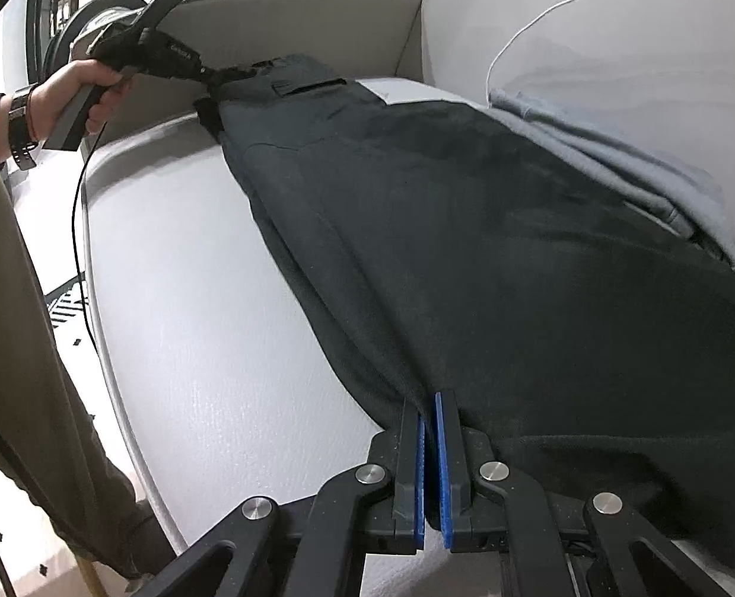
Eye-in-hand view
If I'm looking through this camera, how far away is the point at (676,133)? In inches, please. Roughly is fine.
About 13 inches.
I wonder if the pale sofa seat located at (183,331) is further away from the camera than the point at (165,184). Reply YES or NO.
NO.
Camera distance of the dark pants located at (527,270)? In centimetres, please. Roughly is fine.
About 19 centimetres.
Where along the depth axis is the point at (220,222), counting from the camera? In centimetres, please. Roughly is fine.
About 25 centimetres.
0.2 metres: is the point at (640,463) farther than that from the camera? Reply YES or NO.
NO.
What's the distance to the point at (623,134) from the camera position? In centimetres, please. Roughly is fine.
About 39 centimetres.
